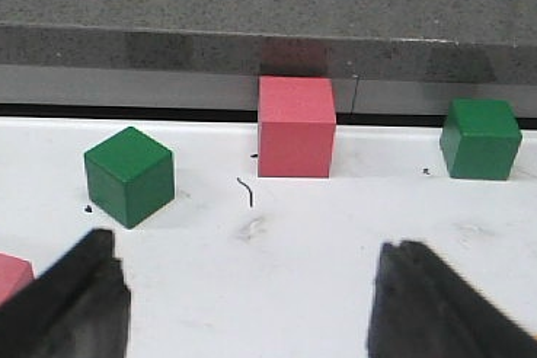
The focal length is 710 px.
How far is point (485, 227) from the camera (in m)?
0.56
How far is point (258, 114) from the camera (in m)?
0.58
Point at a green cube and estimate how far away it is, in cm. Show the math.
Location: (131, 168)
Edges: (94, 200), (166, 149)
Span in pixels = sqrt((166 - 94)^2 + (200 - 149)^2) = 88 px
Physical span ≈ 7.0 cm
Depth = focal length * physical span / span in pixels = 710 * 7.0 / 88 = 56.5 cm
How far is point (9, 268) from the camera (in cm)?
43.3
